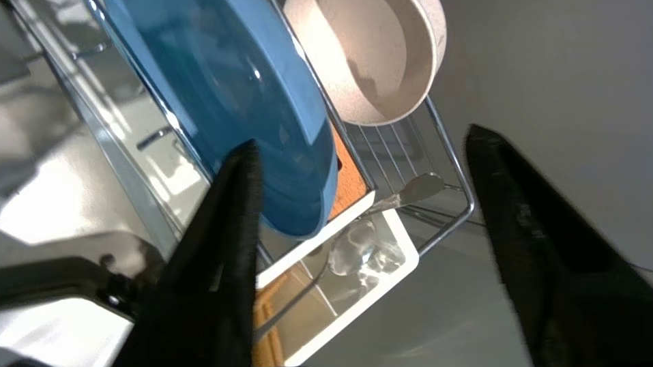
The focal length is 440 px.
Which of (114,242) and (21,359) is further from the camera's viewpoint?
(114,242)

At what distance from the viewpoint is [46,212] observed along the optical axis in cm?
76.3

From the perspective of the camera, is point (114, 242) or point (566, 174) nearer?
point (566, 174)

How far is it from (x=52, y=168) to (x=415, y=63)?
0.704 metres

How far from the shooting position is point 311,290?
34.6 cm

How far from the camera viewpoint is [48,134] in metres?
0.746

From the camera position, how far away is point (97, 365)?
0.576m

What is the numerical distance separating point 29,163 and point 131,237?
0.206 meters

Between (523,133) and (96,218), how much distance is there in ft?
2.363

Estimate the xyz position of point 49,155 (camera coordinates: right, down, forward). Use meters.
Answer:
(-0.468, -0.047, 0.754)

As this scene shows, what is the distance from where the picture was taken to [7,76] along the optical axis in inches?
27.72

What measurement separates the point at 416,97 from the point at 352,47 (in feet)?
0.231

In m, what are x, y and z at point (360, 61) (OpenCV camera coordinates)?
(0.025, -0.092, 0.332)

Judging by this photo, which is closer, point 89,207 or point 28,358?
point 28,358

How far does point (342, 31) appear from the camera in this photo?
32.7 cm

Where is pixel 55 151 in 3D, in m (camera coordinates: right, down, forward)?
(-0.459, -0.054, 0.756)

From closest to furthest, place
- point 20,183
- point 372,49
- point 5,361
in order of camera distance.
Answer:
point 372,49
point 5,361
point 20,183

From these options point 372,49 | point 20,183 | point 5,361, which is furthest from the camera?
point 20,183

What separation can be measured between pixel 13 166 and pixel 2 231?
0.361 ft

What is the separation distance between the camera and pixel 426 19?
0.878 feet

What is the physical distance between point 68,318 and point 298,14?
48.5 cm

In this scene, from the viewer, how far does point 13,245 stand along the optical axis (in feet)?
2.466

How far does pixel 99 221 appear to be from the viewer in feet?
2.616
